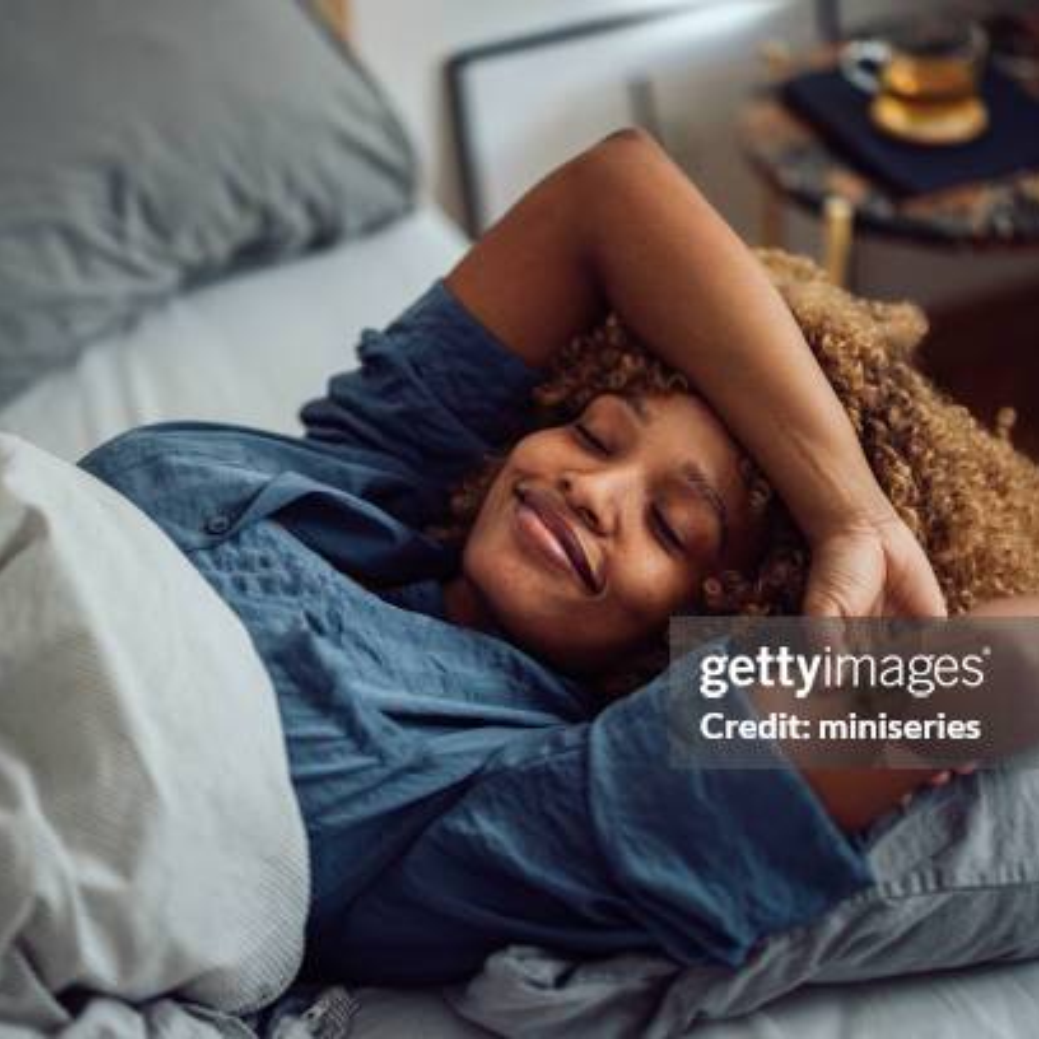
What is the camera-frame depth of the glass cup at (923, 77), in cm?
147.3
